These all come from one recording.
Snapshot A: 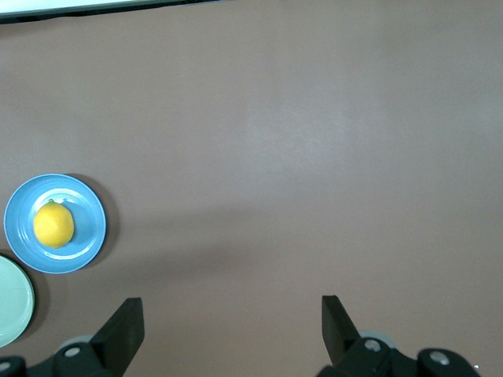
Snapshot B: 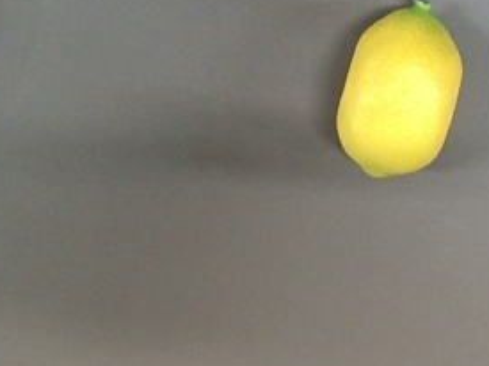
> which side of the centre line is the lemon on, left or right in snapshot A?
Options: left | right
left
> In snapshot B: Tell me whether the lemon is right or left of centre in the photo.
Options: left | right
right
